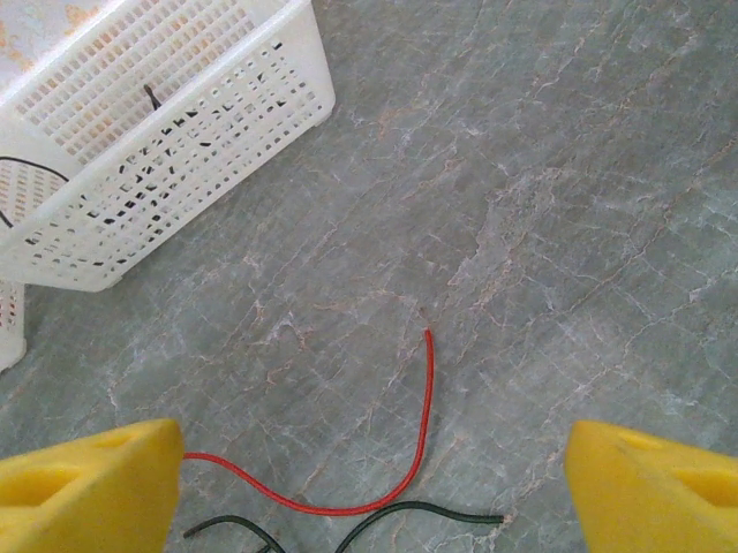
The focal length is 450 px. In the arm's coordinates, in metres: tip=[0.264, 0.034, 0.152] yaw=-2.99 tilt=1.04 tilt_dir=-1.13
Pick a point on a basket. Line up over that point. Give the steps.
Basket: pixel (234, 69)
Where the gripper would land: (510, 489)
Gap right in the picture ≈ -0.120 m
Gap up in the picture ≈ 0.243 m
Picture right, in the arm's axes = (cos(yaw), sin(yaw)) = (cos(-2.99), sin(-2.99)) = (-0.989, -0.151)
Picture up, in the arm's axes = (-sin(yaw), cos(yaw)) = (0.151, -0.989)
Move = gap right * picture right + gap up * picture up = -0.120 * (-0.989, -0.151) + 0.243 * (0.151, -0.989) = (0.155, -0.222) m
Target = tip + move = (0.264, 0.034) + (0.155, -0.222) = (0.419, -0.188) m
Length of the move = sqrt(0.155^2 + (-0.222)^2) = 0.271 m
Already lined up (within 0.02 m)? 0.271 >= 0.02, so no
